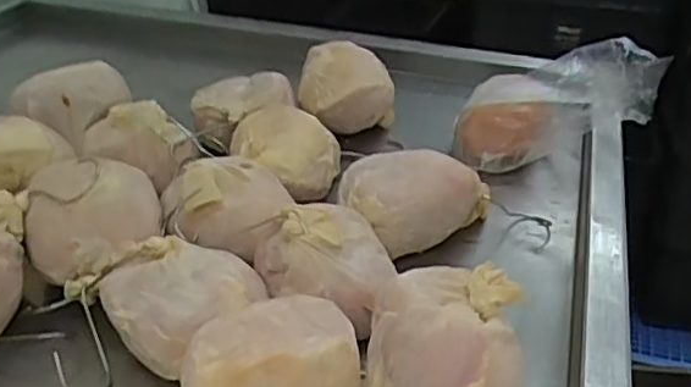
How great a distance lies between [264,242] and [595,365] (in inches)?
11.97

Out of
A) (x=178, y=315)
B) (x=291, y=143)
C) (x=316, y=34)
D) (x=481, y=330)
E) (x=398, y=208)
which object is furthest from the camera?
(x=316, y=34)

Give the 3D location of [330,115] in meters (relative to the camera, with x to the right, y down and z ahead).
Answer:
(-0.020, -0.104, 0.961)

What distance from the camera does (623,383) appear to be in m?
0.539

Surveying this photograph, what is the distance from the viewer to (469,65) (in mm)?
1155

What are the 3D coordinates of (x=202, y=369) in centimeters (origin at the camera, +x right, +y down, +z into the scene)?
(-9.8, 12.0, 49.2)

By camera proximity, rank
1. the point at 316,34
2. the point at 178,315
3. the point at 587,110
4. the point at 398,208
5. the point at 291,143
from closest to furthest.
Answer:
the point at 178,315 < the point at 398,208 < the point at 291,143 < the point at 587,110 < the point at 316,34

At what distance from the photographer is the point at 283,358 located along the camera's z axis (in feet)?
1.626

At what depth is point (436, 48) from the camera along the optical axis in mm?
1193

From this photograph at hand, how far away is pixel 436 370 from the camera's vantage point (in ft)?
1.580

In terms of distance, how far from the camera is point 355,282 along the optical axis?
0.615m

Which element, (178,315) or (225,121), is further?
(225,121)

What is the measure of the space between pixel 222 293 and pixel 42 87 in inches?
17.85

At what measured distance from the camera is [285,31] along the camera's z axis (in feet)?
4.014

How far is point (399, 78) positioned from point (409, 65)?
0.262 ft

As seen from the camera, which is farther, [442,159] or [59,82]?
[59,82]

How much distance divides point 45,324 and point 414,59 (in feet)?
2.414

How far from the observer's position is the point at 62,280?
66.8 centimetres

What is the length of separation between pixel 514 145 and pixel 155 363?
505mm

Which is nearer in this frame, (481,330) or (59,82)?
(481,330)

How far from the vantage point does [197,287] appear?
0.586 metres

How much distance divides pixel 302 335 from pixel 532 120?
1.683 feet

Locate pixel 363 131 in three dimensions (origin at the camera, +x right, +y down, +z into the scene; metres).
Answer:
(0.025, -0.086, 0.994)
